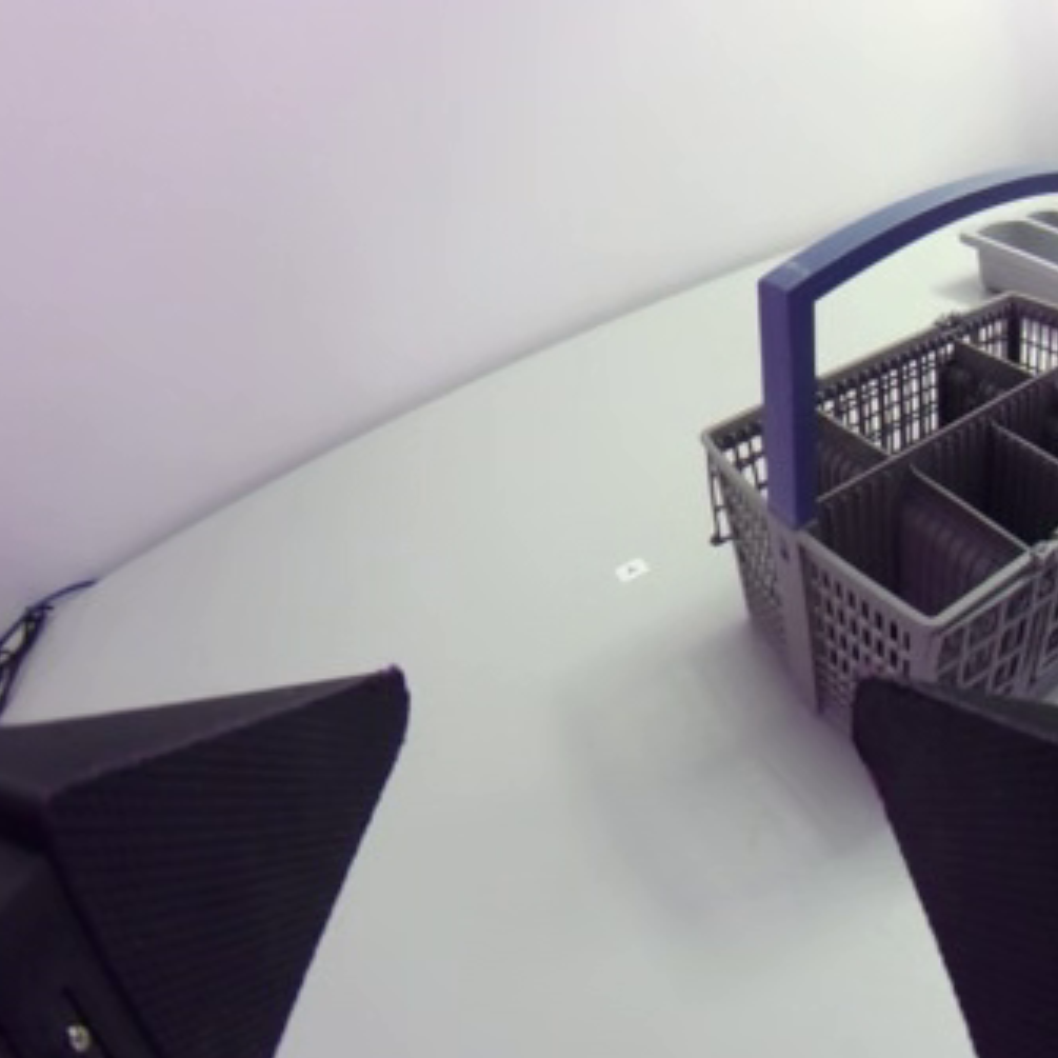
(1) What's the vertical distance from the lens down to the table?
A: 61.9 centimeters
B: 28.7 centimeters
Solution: B
